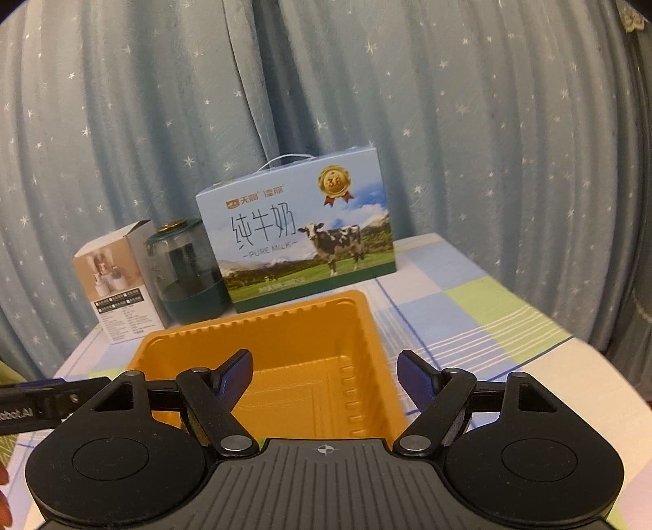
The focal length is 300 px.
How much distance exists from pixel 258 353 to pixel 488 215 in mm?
636

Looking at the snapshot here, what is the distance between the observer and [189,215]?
2.202 ft

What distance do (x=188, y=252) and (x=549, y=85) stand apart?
3.269ft

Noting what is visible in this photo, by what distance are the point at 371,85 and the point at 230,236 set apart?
0.430 meters

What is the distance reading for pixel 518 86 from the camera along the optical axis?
1.868 ft

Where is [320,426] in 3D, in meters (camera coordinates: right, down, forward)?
(-0.005, 0.132, 0.257)

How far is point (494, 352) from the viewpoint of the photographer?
0.930 ft

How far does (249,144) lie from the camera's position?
0.517m

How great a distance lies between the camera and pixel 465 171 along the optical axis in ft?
2.055

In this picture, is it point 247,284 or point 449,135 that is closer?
point 247,284

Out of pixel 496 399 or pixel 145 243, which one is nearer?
pixel 496 399

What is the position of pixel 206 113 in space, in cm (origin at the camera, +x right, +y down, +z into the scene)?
(-22.4, -31.8, 47.9)

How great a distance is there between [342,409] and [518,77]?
887 mm

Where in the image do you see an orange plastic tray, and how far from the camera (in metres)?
[253, 325], 0.320 metres

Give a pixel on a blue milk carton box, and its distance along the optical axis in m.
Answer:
(301, 244), 0.453 m

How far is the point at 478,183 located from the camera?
0.634 metres

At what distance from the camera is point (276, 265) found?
0.461 meters

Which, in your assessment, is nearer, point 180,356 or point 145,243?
point 180,356

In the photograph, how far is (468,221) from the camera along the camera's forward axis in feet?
2.236
